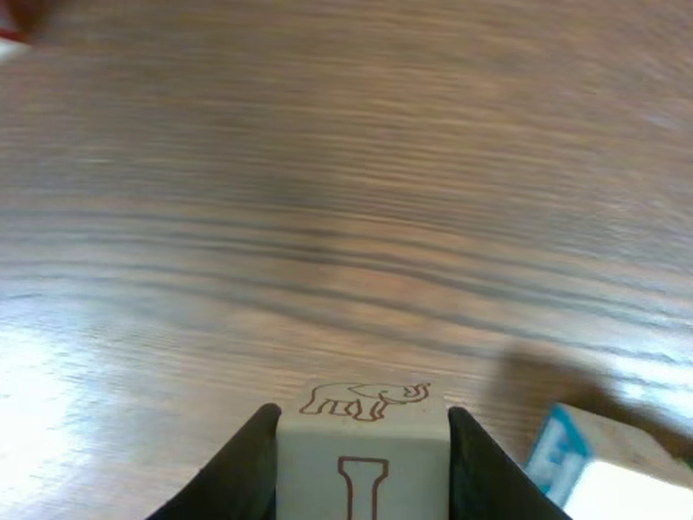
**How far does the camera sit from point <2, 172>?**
About 15.3 centimetres.

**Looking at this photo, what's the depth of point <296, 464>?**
Roughly 8.0 centimetres.

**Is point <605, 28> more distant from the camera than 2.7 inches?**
yep

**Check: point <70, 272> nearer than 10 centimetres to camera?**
nope

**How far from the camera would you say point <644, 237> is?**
I'd say 13.7 centimetres.

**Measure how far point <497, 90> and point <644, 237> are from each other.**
6.3 centimetres or so.

